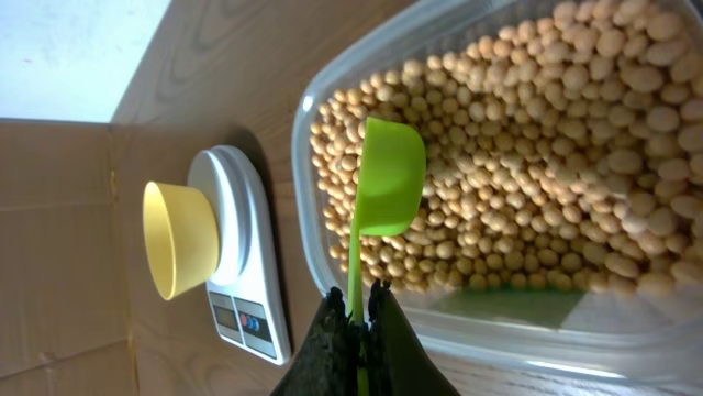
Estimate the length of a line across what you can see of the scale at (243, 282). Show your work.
Real span ≈ 21.5 cm
Edge pixels: (219, 147), (256, 355)
Apparent span = sqrt((256 - 219)^2 + (355 - 147)^2) = 211 px
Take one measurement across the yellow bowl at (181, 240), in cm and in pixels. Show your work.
Real span ≈ 9.9 cm
Edge pixels: (172, 185), (190, 287)
Apparent span = sqrt((190 - 172)^2 + (287 - 185)^2) = 104 px
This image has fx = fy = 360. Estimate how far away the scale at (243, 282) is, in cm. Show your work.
Distance = focal length * real span / apparent span = 360 * 21.5 / 211 = 36.7 cm
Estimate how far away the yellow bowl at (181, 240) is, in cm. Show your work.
Distance = focal length * real span / apparent span = 360 * 9.9 / 104 = 34.3 cm
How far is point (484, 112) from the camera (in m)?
0.128
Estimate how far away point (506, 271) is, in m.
0.136
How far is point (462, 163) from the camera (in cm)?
13.8
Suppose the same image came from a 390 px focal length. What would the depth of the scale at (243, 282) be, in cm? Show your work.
Distance = focal length * real span / apparent span = 390 * 21.5 / 211 = 39.7 cm
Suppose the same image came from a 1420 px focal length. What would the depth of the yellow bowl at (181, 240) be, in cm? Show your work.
Distance = focal length * real span / apparent span = 1420 * 9.9 / 104 = 135.2 cm
